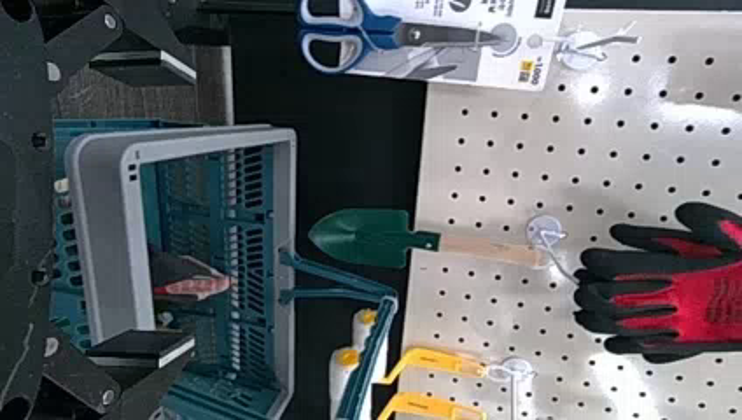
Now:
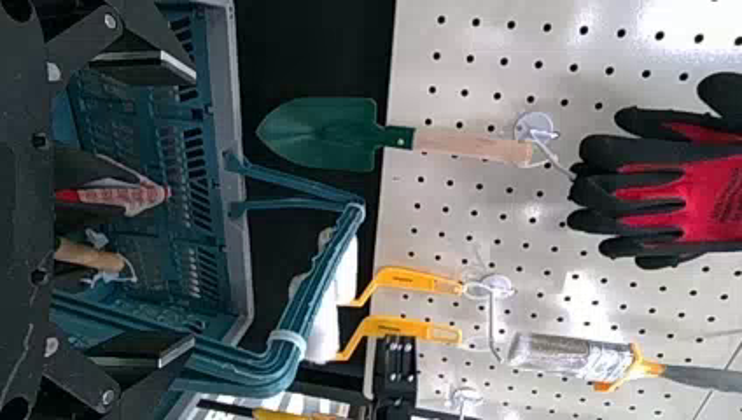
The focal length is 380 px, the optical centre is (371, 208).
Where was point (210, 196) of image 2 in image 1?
[265, 284]
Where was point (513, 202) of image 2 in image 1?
[529, 291]
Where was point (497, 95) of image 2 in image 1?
[511, 201]
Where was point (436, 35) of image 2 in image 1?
[457, 153]
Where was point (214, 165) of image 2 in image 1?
[270, 259]
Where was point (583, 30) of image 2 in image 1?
[581, 151]
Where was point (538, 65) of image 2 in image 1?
[544, 178]
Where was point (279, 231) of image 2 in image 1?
[315, 309]
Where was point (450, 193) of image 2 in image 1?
[472, 282]
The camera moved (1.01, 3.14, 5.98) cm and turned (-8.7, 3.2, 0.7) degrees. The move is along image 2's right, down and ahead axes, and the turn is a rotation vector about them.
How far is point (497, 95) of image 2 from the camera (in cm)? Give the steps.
In image 1: (511, 201)
Lens distortion: small
With the camera's turn undone = (511, 201) rotated by (8.7, -3.2, -0.7) degrees = (489, 142)
Shift in y = 142 - 95 = 47 px
Pixels from centre = 142 - 208 = -66 px
Depth = (focal length × move down - pixels from centre × move ahead) / shift = (380 × 3.14 - (-66) × 5.98) / 47 = (1193.2 - (-394.68)) / 47 = 1587.88 / 47 = 33.8 cm
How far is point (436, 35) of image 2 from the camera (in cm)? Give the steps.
In image 1: (457, 153)
Lens distortion: small
With the camera's turn undone = (457, 153) rotated by (8.7, -3.2, -0.7) degrees = (436, 92)
Shift in y = 92 - 35 = 57 px
Pixels from centre = 92 - 208 = -116 px
Depth = (focal length × move down - pixels from centre × move ahead) / shift = (380 × 3.14 - (-116) × 5.98) / 57 = (1193.2 - (-693.68)) / 57 = 1886.88 / 57 = 33.1 cm
